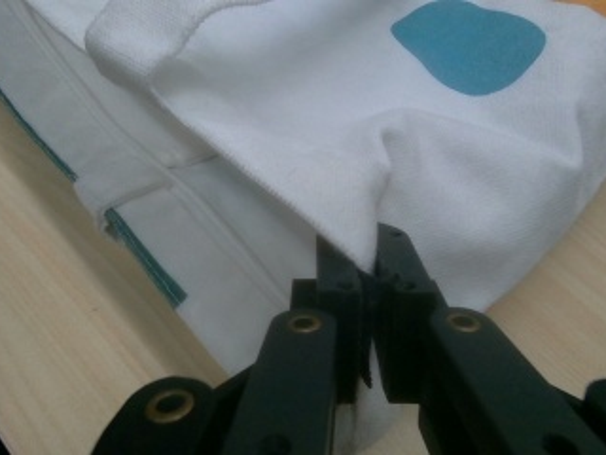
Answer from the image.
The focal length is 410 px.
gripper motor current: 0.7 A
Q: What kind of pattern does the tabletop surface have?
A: light wood grain
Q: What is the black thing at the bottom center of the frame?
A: the gripper's jaws
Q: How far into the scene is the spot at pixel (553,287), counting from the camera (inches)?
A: 7.4
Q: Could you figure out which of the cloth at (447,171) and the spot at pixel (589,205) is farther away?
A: spot at pixel (589,205)
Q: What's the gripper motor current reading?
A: 0.7 A
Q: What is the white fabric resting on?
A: a light wooden surface
